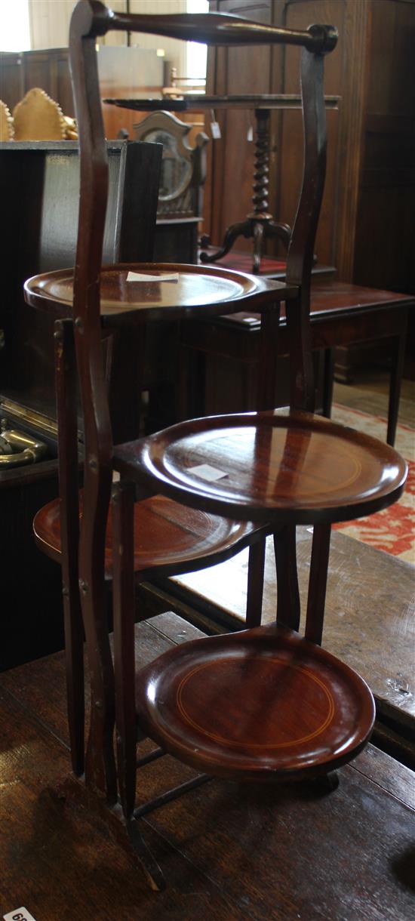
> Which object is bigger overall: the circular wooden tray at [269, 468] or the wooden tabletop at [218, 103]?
the wooden tabletop
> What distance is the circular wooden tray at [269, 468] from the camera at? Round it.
1.3 meters
